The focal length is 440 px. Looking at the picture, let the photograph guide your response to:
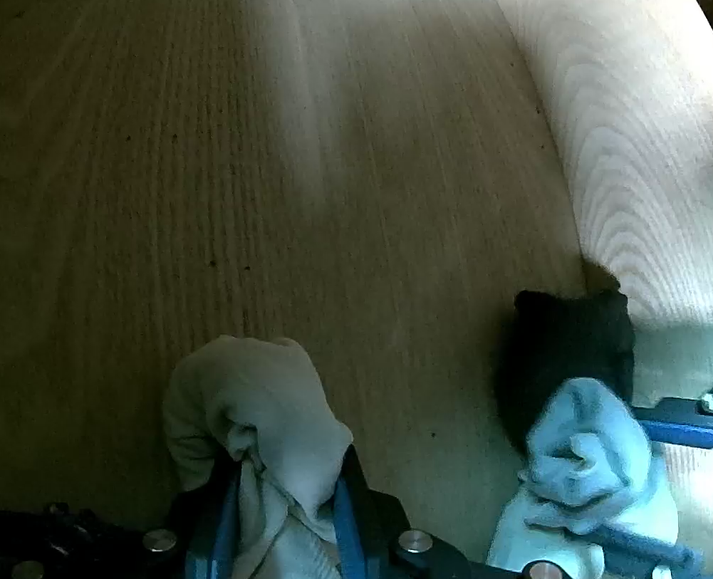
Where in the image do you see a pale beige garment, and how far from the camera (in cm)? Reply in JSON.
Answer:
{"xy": [253, 405], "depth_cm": 9.5}

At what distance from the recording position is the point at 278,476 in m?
0.089

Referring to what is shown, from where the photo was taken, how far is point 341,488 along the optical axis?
0.089 metres

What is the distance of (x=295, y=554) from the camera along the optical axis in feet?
0.304

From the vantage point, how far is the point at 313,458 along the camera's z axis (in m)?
0.092

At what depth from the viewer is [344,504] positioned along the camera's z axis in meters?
0.085

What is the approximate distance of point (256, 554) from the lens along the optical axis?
0.294 ft

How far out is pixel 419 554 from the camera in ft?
0.221

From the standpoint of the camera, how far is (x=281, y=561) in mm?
92

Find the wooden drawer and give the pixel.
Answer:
(168, 143)
